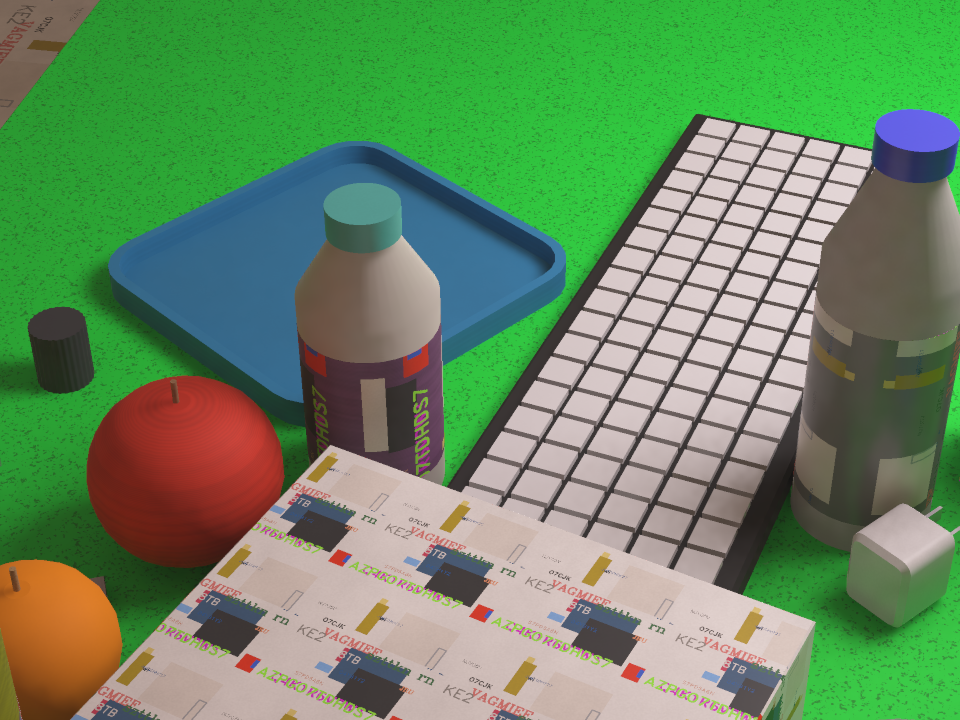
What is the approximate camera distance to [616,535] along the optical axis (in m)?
0.746

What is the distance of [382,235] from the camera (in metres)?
0.714

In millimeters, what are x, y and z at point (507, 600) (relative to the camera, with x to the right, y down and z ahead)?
(10, 85, 662)

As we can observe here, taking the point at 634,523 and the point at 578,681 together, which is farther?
the point at 634,523

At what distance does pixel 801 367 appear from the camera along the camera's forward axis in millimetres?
831

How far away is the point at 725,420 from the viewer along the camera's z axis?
802 millimetres

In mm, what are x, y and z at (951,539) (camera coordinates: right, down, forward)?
(182, 69, 719)

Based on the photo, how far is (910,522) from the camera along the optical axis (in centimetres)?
72.5

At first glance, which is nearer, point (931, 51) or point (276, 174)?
point (276, 174)

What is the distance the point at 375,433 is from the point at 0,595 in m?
0.166

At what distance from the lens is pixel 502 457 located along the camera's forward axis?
2.574ft

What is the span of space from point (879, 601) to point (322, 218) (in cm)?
37.0

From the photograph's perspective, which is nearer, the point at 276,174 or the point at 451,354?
the point at 451,354

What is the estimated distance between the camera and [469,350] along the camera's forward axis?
0.871 meters

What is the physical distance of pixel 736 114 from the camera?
3.414ft

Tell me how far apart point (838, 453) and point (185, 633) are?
10.44 inches

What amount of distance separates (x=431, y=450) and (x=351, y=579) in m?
0.115
